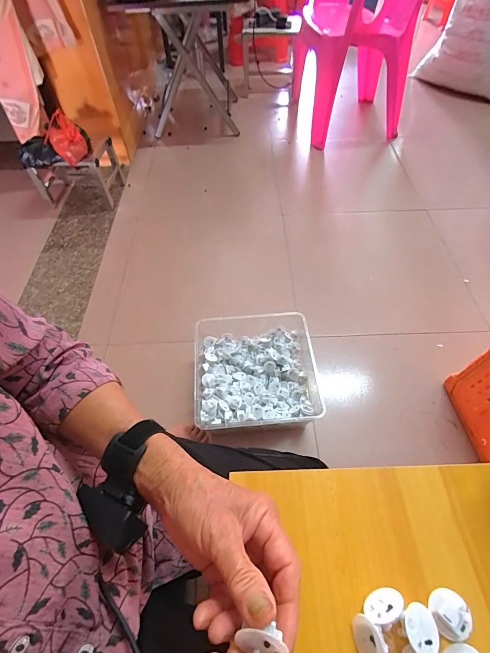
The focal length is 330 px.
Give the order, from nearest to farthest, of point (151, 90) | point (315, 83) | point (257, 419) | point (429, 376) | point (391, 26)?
1. point (257, 419)
2. point (429, 376)
3. point (391, 26)
4. point (315, 83)
5. point (151, 90)

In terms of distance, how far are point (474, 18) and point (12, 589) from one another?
2429 millimetres

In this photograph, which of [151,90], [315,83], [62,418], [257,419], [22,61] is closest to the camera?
[62,418]

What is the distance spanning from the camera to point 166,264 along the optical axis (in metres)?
1.395

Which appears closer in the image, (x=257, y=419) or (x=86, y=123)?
(x=257, y=419)

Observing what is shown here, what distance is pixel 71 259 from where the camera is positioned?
1254mm

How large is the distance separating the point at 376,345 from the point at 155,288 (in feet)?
3.010

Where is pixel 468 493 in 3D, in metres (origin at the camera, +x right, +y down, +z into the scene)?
(0.222, 0.167, 0.324)

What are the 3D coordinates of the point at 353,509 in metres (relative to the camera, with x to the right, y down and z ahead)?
(0.106, 0.180, 0.320)

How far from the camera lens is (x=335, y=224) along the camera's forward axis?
1.485 m

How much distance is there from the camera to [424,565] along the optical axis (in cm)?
29.6

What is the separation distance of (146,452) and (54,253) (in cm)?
125.9

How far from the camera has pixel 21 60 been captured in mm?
1189

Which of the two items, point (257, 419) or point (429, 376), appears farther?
point (429, 376)

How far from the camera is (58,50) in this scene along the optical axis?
1.270 m

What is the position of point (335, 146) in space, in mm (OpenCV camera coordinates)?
(481, -958, 1730)

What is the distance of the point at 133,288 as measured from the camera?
1411 mm

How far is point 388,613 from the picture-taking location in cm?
25.9

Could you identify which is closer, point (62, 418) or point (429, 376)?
point (62, 418)

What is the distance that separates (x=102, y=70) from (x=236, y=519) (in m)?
1.720

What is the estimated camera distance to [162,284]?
4.615 feet

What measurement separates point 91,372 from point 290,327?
2.167 ft

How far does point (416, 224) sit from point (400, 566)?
4.516 ft
